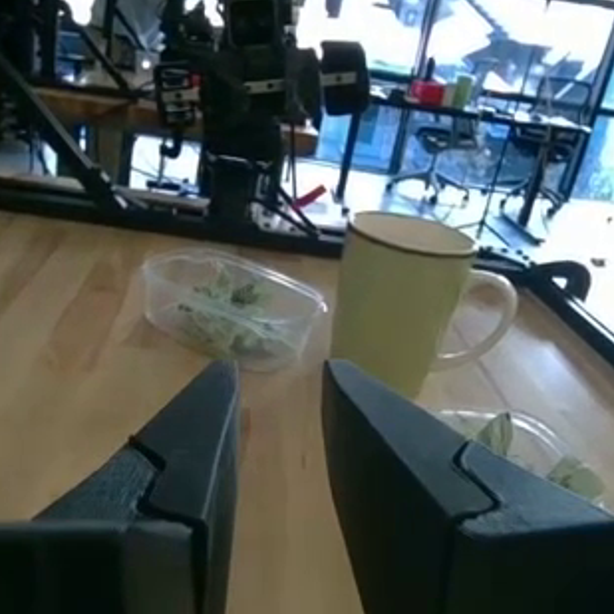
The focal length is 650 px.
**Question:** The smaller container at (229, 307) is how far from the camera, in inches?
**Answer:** 20 inches

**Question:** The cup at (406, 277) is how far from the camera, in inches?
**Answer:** 17 inches

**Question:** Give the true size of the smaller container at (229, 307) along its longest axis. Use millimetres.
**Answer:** 138 millimetres

